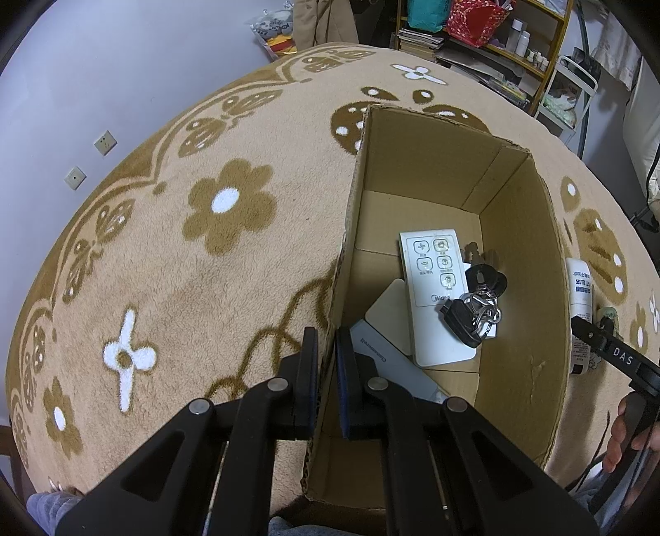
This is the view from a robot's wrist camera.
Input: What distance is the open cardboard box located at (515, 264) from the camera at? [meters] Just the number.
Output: 0.167
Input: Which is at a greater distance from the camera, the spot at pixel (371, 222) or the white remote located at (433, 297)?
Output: spot at pixel (371, 222)
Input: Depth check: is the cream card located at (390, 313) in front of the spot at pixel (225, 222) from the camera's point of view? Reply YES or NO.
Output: YES
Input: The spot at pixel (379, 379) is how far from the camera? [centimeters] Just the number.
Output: 8.0
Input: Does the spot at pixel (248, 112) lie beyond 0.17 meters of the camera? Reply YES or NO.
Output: YES
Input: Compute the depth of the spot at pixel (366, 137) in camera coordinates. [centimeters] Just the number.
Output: 16.5
